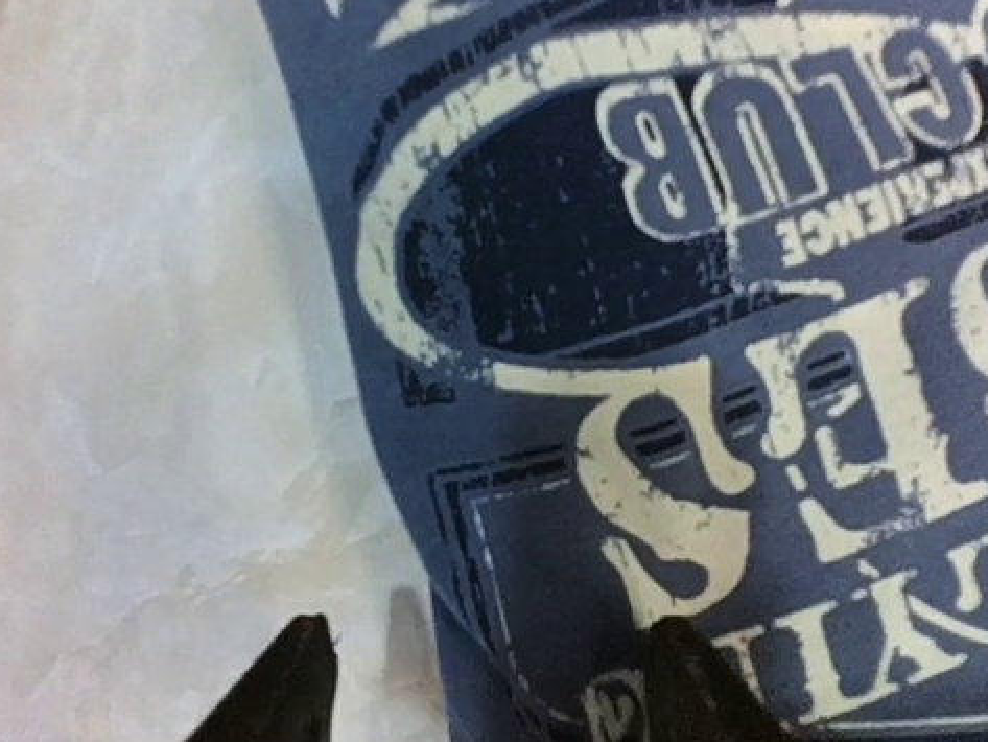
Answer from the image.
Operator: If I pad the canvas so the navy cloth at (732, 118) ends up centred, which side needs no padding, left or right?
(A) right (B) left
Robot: B
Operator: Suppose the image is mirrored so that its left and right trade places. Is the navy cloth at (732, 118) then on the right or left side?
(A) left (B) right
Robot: A
